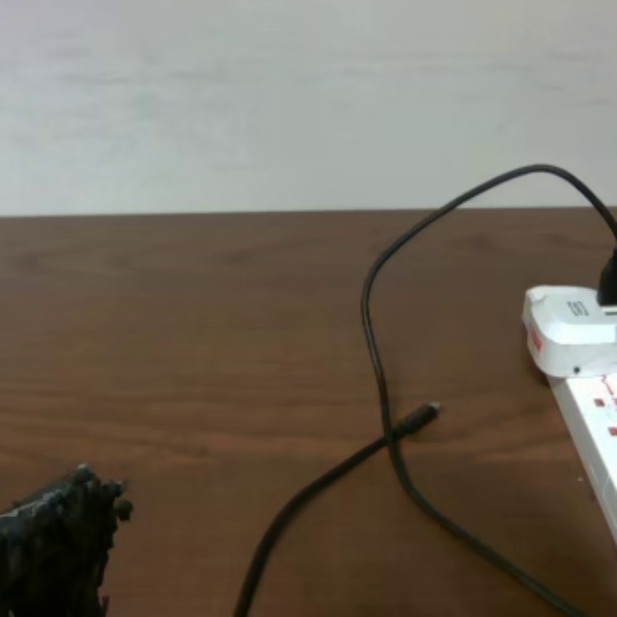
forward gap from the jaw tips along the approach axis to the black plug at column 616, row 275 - 9 inches
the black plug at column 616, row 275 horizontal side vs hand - right
